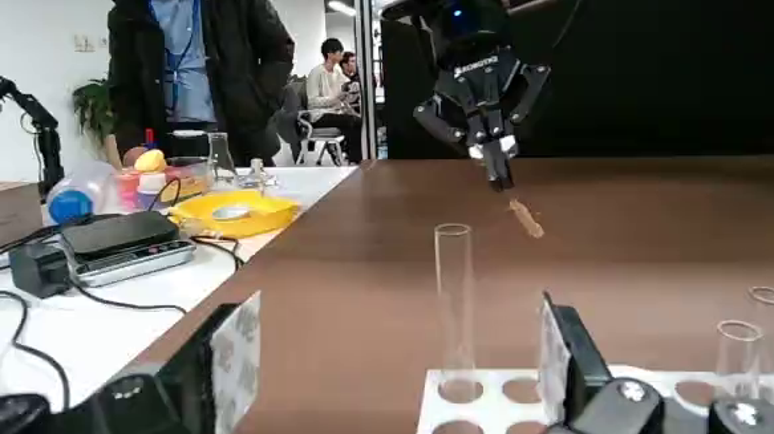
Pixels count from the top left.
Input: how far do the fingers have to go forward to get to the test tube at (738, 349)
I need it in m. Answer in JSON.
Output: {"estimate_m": 0.043}
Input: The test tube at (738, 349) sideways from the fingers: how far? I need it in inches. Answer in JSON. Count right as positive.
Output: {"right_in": 5.1}
